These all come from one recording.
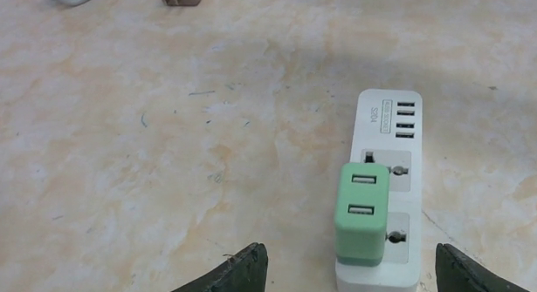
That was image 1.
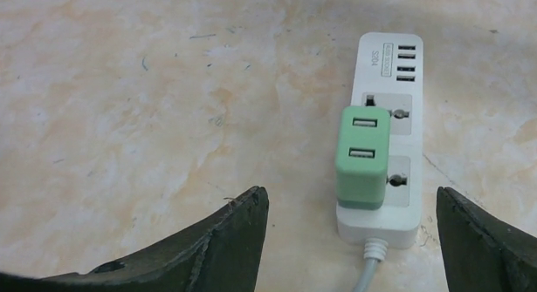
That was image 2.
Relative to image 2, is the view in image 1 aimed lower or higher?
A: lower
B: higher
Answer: B
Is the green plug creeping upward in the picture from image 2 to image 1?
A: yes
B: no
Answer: B
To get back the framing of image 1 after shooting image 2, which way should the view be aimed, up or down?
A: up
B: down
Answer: A
